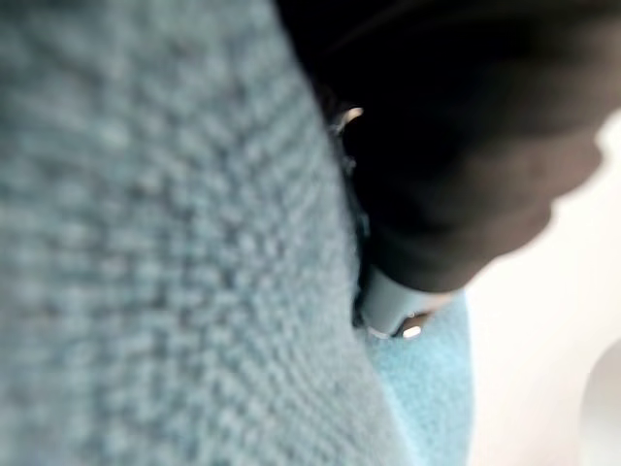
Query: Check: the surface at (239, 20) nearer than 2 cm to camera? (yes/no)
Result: no
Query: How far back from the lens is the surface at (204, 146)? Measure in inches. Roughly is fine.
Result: 2 in
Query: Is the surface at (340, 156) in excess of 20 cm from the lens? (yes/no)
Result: no
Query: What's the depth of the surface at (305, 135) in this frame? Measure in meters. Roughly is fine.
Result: 0.06 m
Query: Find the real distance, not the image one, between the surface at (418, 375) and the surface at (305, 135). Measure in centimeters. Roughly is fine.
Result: 10 cm
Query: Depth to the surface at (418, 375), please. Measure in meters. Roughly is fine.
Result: 0.12 m
